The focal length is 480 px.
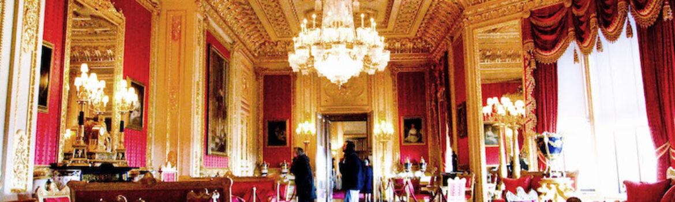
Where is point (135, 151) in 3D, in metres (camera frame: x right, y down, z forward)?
(-3.01, 0.75, 7.16)

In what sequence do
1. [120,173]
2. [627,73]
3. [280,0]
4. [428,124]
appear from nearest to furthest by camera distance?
[120,173]
[627,73]
[280,0]
[428,124]

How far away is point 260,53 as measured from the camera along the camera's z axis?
44.5 ft

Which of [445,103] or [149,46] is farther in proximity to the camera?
[445,103]

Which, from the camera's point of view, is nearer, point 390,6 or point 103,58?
point 103,58

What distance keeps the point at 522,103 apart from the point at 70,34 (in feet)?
22.7

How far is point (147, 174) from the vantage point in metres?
3.34

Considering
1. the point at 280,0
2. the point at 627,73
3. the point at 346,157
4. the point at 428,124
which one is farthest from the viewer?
the point at 428,124

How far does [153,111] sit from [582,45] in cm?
672

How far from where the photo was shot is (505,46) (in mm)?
10383

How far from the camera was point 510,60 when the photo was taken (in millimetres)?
10688

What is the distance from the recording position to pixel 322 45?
279 inches

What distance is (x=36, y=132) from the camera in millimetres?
4965

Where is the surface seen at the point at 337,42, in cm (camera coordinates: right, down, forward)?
(0, -85, 704)

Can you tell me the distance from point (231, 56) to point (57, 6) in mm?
5761

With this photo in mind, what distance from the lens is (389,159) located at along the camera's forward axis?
13.2 meters

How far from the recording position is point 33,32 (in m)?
4.85

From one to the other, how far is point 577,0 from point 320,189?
314 inches

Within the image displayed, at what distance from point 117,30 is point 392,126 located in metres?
8.18

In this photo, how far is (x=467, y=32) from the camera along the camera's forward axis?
372 inches

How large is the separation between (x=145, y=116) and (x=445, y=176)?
6.15 m

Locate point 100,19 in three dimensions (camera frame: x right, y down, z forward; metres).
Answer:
(-3.10, -1.06, 6.29)

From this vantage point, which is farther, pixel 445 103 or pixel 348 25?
pixel 445 103
